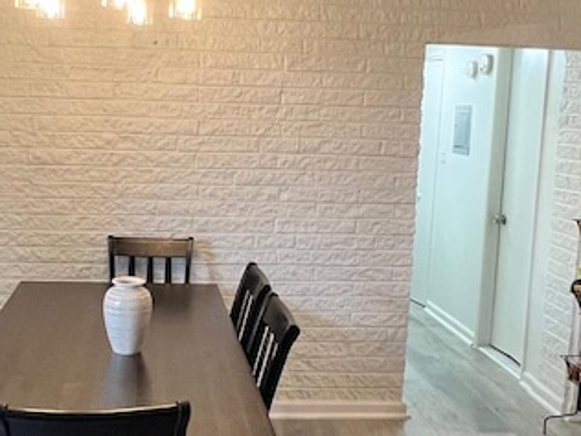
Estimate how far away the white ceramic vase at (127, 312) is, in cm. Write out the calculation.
Endpoints: (127, 276), (127, 357)
True span ≈ 25.6 cm
Span in pixels = 357 - 276 = 81 px
Focal length ≈ 770 px
Distance = focal length · true span / span in pixels = 770 · 25.6 / 81 = 243.4 cm
